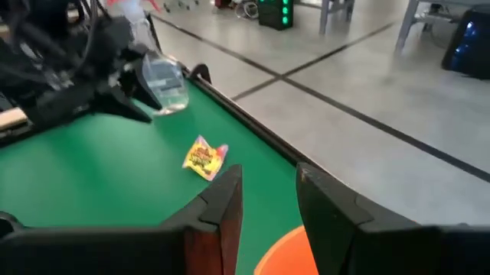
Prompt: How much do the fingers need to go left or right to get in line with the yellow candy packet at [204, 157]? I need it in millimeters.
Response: left by 83

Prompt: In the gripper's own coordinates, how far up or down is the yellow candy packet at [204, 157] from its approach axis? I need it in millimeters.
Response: down by 139

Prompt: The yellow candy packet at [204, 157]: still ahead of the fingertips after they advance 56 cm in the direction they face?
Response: no

